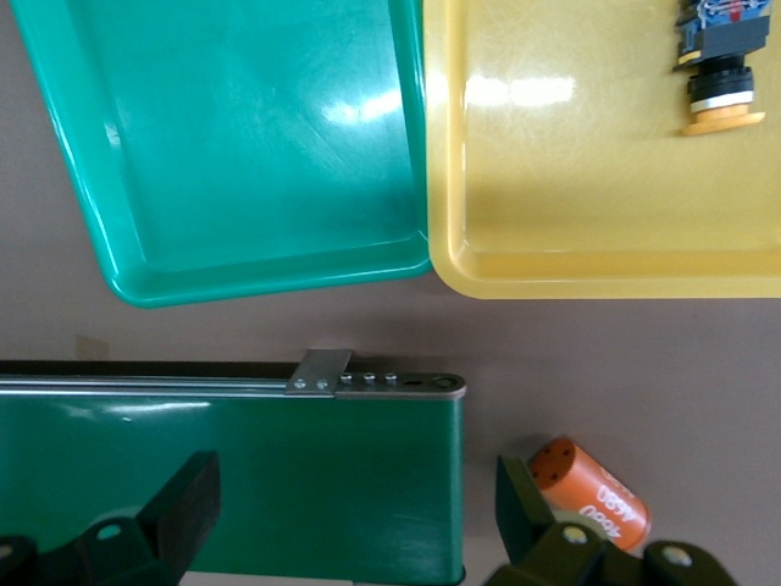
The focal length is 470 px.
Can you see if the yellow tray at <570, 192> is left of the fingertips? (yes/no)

No

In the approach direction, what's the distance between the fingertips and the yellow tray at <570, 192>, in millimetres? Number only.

158

